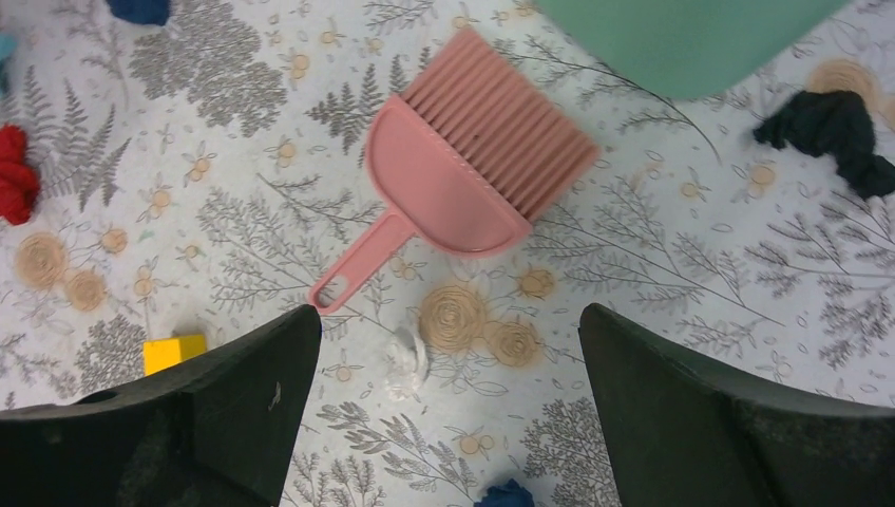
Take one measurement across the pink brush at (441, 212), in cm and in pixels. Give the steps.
Physical size ≈ 10.4 cm
Opposite edges: (367, 143), (487, 255)
Size in pixels = √((487 − 367)² + (255 − 143)²) = 164 px
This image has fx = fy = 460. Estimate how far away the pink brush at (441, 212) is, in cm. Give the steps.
Distance = focal length × physical size / size in pixels = 460 × 10.4 / 164 = 29.2 cm
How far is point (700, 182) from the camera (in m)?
0.272
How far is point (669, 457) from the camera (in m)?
0.089
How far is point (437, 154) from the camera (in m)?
0.284
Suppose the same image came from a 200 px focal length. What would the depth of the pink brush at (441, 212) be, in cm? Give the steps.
Distance = focal length × physical size / size in pixels = 200 × 10.4 / 164 = 12.7 cm
